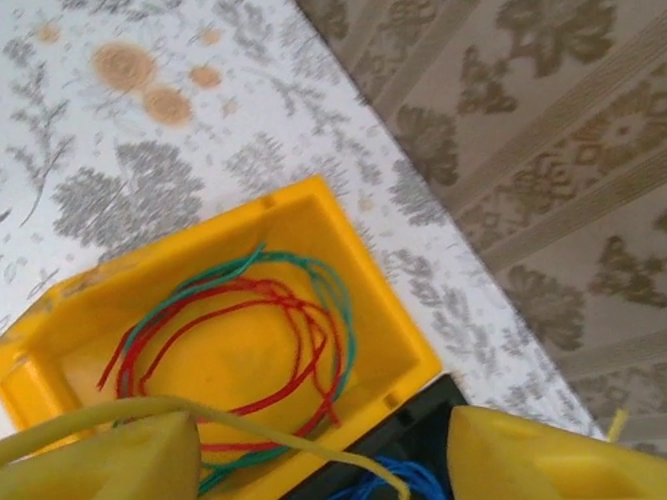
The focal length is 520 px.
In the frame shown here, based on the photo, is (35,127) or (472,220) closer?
(35,127)

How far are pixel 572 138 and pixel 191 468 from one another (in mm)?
279

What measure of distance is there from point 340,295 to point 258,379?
71 mm

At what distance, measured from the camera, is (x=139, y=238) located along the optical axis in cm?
31.0

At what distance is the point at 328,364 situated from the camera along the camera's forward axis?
316mm

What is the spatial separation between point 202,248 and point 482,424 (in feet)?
0.612

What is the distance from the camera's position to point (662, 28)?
9.34 inches

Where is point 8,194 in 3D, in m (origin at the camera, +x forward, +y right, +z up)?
(0.292, -0.188, 0.032)

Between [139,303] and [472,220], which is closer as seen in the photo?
[139,303]

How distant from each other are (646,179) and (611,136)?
1.12 inches

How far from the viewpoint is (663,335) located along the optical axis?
1.004 ft

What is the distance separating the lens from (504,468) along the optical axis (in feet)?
0.231

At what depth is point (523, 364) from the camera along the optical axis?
1.224 ft

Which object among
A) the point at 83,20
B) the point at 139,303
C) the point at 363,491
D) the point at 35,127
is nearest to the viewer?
the point at 139,303

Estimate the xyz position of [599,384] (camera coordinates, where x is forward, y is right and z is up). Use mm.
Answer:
(359, 181, -91)

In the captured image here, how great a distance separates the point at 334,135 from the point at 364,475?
0.762ft

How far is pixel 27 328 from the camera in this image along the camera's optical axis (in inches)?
8.56

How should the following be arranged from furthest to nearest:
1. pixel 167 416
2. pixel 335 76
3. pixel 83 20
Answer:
pixel 335 76
pixel 83 20
pixel 167 416

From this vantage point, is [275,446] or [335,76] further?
[335,76]

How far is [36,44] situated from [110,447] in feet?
1.130

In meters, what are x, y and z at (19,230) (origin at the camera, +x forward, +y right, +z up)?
(0.287, -0.178, 0.011)

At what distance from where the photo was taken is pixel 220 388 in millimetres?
292

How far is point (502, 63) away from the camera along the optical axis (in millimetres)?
307
